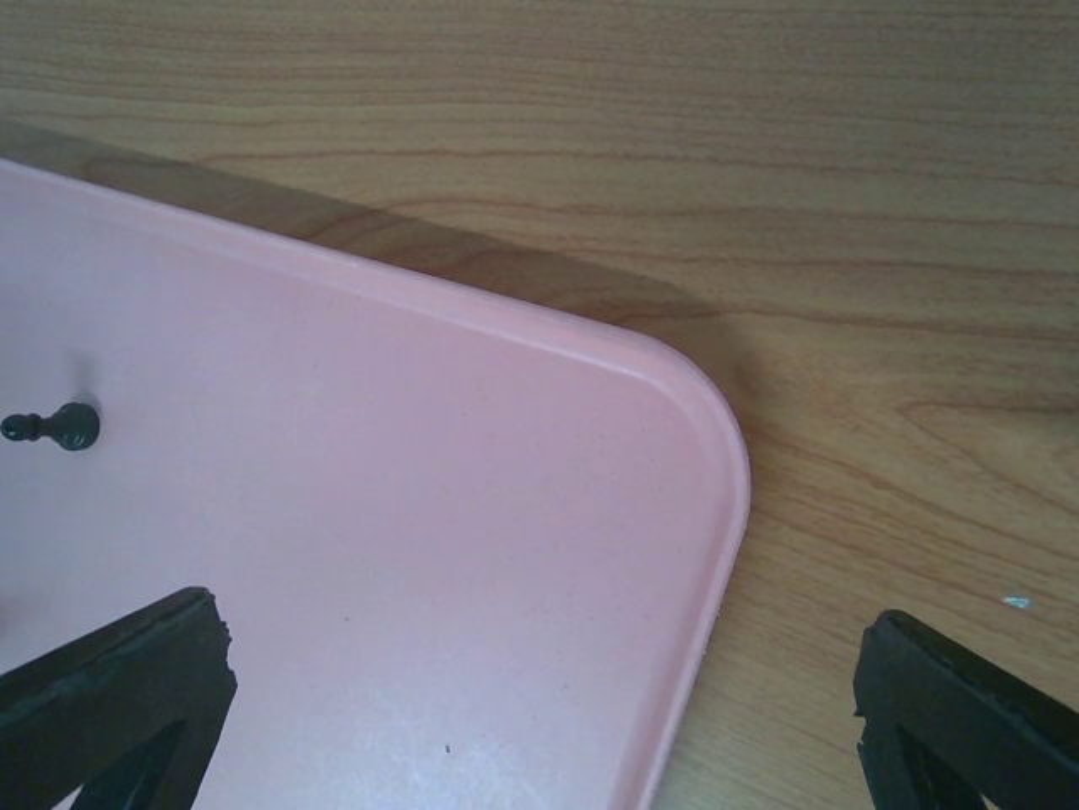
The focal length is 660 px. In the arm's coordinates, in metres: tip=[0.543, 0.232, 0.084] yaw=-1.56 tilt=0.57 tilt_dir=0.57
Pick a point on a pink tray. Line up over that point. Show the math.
Pink tray: pixel (459, 505)
Where the gripper would land: (639, 554)
Gap right in the picture ≈ -0.047 m
Gap up in the picture ≈ 0.010 m
Picture right, in the arm's axes = (cos(yaw), sin(yaw)) = (cos(-1.56), sin(-1.56)) = (0.011, -1.000)
Picture up, in the arm's axes = (-sin(yaw), cos(yaw)) = (1.000, 0.011)
Move = gap right * picture right + gap up * picture up = -0.047 * (0.011, -1.000) + 0.010 * (1.000, 0.011) = (0.009, 0.047) m
New position = tip + move = (0.543, 0.232) + (0.009, 0.047) = (0.552, 0.279) m
Distance to move = sqrt(0.009^2 + 0.047^2) = 0.048 m
Already lined up (within 0.02 m)? 0.048 >= 0.02, so no
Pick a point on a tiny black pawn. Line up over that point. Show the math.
Tiny black pawn: pixel (73, 426)
Where the gripper would land: (639, 554)
Gap right in the picture ≈ -0.179 m
Gap up in the picture ≈ 0.029 m
Picture right, in the arm's axes = (cos(yaw), sin(yaw)) = (cos(-1.56), sin(-1.56)) = (0.011, -1.000)
Picture up, in the arm's axes = (-sin(yaw), cos(yaw)) = (1.000, 0.011)
Move = gap right * picture right + gap up * picture up = -0.179 * (0.011, -1.000) + 0.029 * (1.000, 0.011) = (0.027, 0.179) m
New position = tip + move = (0.543, 0.232) + (0.027, 0.179) = (0.570, 0.411) m
Distance to move = sqrt(0.027^2 + 0.179^2) = 0.181 m
Already lined up (within 0.02 m)? 0.181 >= 0.02, so no
